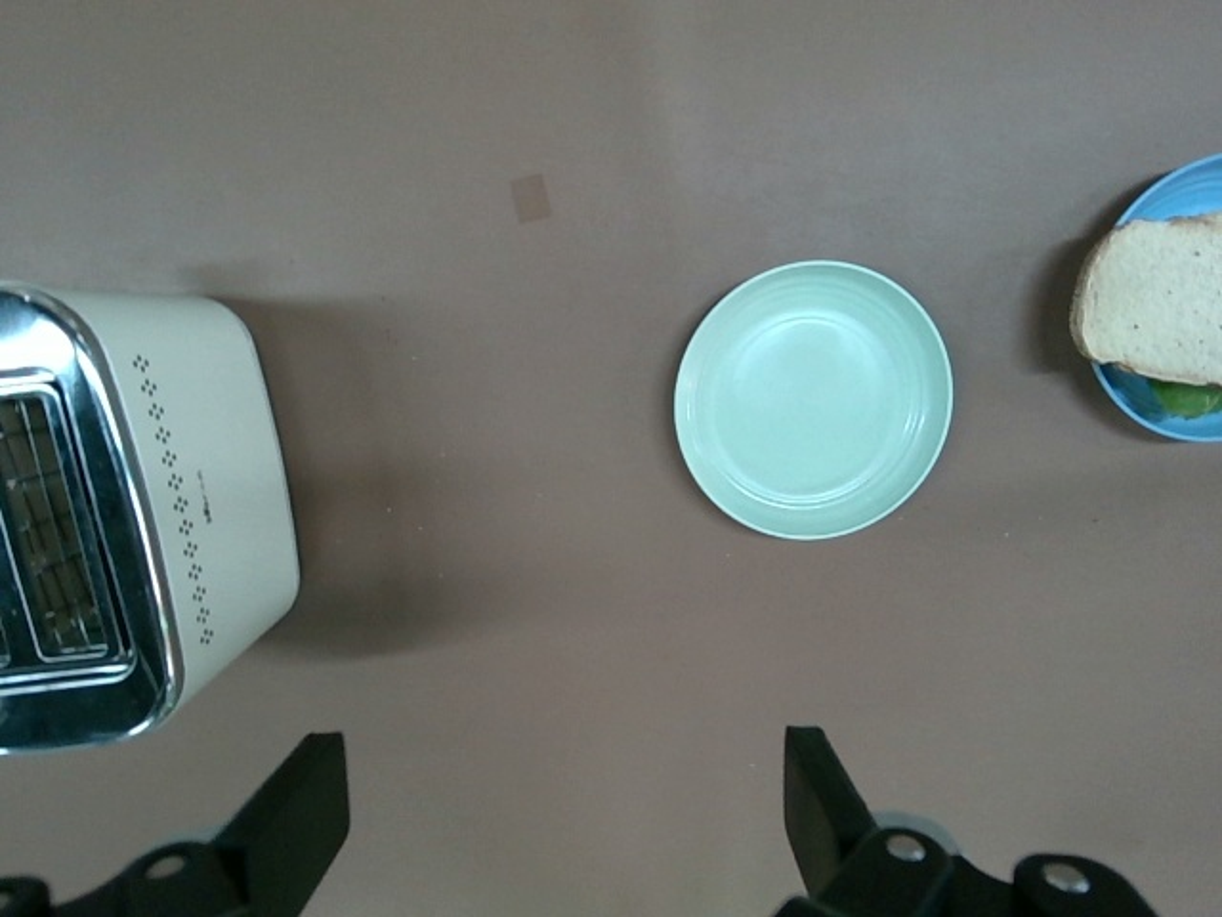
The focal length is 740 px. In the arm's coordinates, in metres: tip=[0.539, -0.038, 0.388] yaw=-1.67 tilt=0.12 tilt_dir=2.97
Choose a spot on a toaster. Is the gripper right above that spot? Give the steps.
Toaster: pixel (149, 545)
Spot straight below the gripper: (607, 441)
Gap right in the image ~ -0.237 m
Gap up in the image ~ -0.020 m
Image right, in the arm's axes = (cos(yaw), sin(yaw)) = (cos(-1.67), sin(-1.67)) = (-0.099, -0.995)
Image up, in the arm's axes = (-sin(yaw), cos(yaw)) = (0.995, -0.099)
Move = gap right * image right + gap up * image up = -0.237 * (-0.099, -0.995) + (-0.020) * (0.995, -0.099) = (0.004, 0.238) m
Goal = tip + move = (0.539, -0.038) + (0.004, 0.238) = (0.543, 0.200) m
Distance to move = sqrt(0.004**2 + 0.238**2) = 0.238 m
Lined up (within 0.02 m)? 0.238 >= 0.02, so no
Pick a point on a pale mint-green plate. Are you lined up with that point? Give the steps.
Pale mint-green plate: pixel (812, 390)
Spot straight below the gripper: (607, 441)
Gap right in the image ~ 0.150 m
Gap up in the image ~ 0.037 m
Image right, in the arm's axes = (cos(yaw), sin(yaw)) = (cos(-1.67), sin(-1.67)) = (-0.099, -0.995)
Image up, in the arm's axes = (-sin(yaw), cos(yaw)) = (0.995, -0.099)
Move = gap right * image right + gap up * image up = 0.150 * (-0.099, -0.995) + 0.037 * (0.995, -0.099) = (0.022, -0.153) m
Goal = tip + move = (0.539, -0.038) + (0.022, -0.153) = (0.561, -0.191) m
Distance to move = sqrt(0.022**2 + (-0.153)**2) = 0.155 m
Lined up (within 0.02 m)? 0.155 >= 0.02, so no
